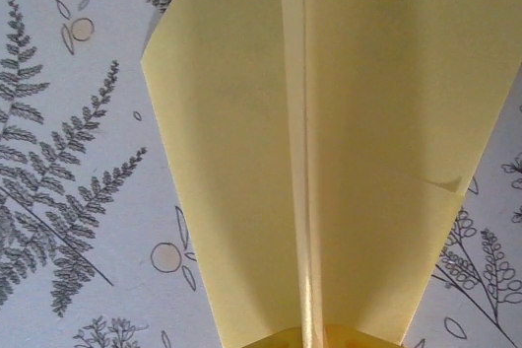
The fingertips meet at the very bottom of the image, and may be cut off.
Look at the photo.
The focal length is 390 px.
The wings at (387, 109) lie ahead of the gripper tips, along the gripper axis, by 0.030m.
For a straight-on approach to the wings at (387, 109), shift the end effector 0.019m to the right and 0.050m up.
